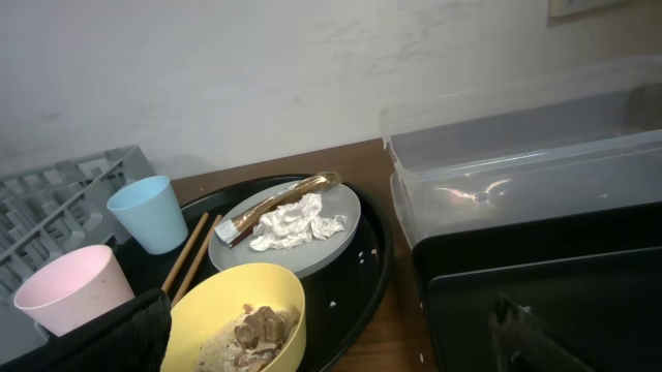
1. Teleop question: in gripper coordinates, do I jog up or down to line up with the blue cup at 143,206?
down
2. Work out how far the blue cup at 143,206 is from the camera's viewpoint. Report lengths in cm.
40.3
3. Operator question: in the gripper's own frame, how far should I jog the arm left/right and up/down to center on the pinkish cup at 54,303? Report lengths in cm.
22.0 left, then 12.6 down
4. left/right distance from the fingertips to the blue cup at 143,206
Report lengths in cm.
22.5 left
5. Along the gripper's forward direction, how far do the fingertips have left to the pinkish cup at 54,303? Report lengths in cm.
12.9
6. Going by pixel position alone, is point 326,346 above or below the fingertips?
below
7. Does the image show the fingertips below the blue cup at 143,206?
yes
